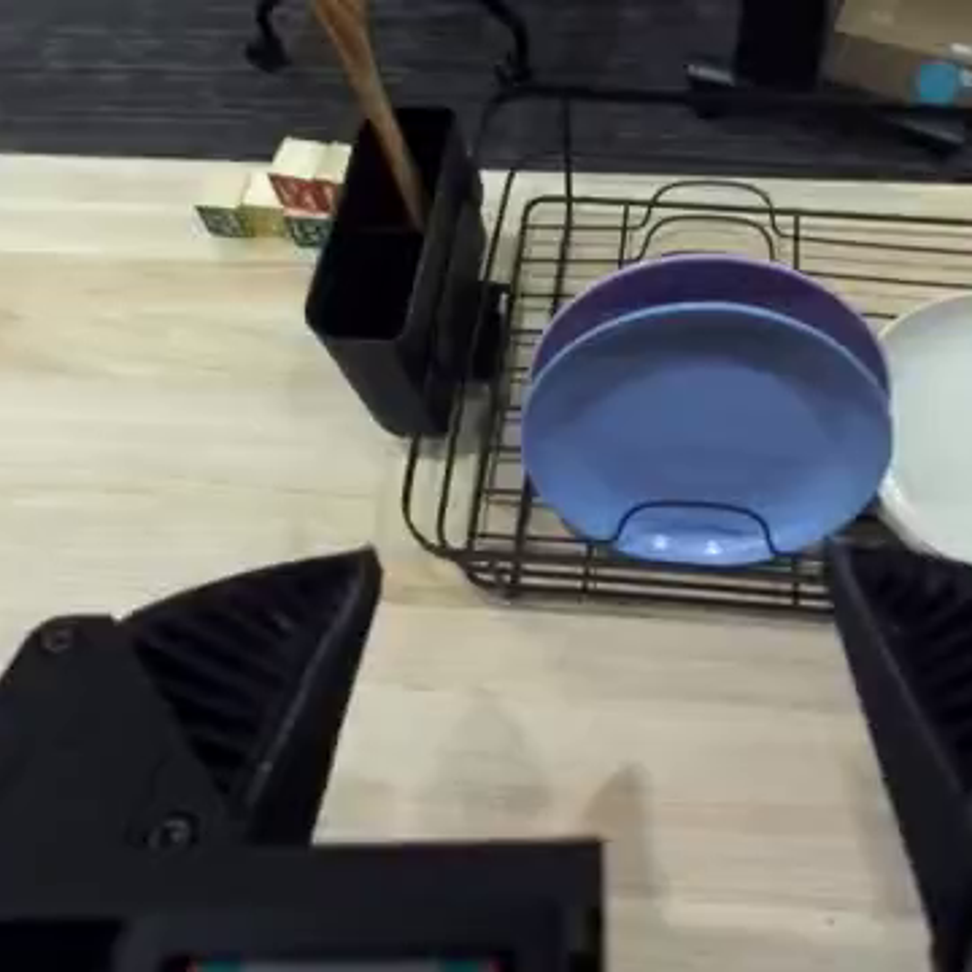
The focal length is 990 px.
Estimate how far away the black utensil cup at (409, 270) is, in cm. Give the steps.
Real size: about 8.6 cm
Opposite edges: (322, 259), (475, 279)
Apparent size = sqrt((475 - 322)^2 + (279 - 259)^2) = 154 px
Depth = focal length * real size / apparent size = 990 * 8.6 / 154 = 55.3 cm
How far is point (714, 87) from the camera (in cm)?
183.5
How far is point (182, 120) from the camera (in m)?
1.939
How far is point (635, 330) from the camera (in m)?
0.432
